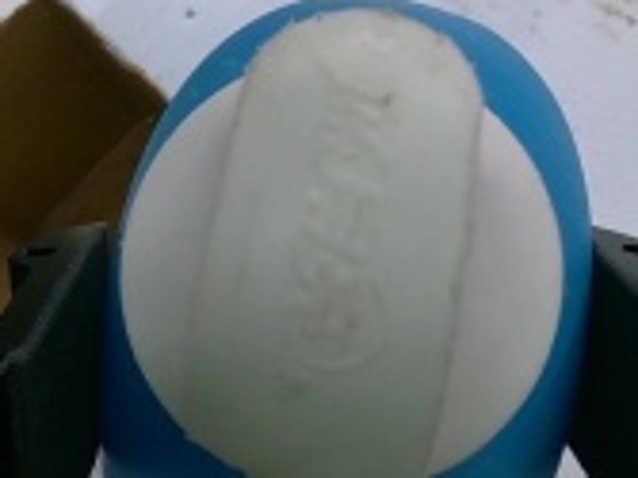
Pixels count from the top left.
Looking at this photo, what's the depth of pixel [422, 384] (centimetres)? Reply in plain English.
Along the camera's viewing axis, pixel [422, 384] is 7.5 centimetres out.
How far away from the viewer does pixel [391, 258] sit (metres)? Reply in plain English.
Along the camera's viewing axis, pixel [391, 258] is 0.072 metres out.
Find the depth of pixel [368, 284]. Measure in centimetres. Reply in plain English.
Seen from the camera, pixel [368, 284] lies at a depth of 7.2 centimetres.
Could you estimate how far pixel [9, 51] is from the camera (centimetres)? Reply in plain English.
From the lens, pixel [9, 51] is about 31.5 centimetres away.
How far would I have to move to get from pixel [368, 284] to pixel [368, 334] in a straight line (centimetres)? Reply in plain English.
A straight line from pixel [368, 284] to pixel [368, 334] would be 0.4 centimetres long.
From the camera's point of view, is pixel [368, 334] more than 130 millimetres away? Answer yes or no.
no
